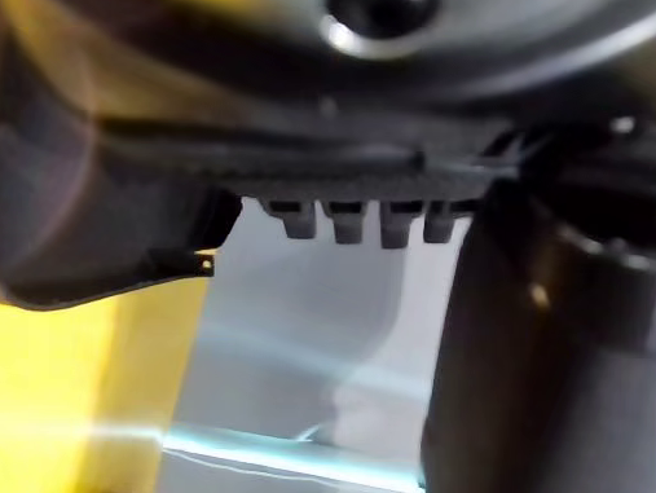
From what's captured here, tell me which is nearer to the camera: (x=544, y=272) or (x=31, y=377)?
(x=544, y=272)

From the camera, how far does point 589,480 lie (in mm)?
47

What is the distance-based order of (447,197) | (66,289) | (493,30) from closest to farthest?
(493,30) → (447,197) → (66,289)

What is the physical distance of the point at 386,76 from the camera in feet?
0.154

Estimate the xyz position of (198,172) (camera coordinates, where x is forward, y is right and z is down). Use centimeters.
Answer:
(6.3, -1.9, -1.1)

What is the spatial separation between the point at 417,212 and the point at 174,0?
6.7 cm

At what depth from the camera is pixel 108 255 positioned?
19.7cm

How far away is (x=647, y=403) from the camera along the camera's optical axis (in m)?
0.043

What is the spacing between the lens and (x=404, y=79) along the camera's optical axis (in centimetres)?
4.7

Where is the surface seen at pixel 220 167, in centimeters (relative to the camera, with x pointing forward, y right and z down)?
(6.1, -1.6, -1.2)

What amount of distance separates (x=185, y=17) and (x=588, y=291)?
0.184 feet

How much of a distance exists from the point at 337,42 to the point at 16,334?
0.211 m

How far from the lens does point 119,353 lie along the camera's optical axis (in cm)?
29.0

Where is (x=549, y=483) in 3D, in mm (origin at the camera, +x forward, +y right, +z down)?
(49, 31, 33)

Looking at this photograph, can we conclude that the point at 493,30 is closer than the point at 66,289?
Yes

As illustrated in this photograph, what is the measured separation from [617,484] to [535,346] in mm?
21

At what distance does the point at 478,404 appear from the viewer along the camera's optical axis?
59 mm

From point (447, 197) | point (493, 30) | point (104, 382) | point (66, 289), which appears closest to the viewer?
point (493, 30)

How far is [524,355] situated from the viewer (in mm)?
50

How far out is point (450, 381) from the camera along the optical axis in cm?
6.7

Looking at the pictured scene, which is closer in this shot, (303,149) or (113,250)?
(303,149)

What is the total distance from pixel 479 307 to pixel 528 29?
0.127 feet
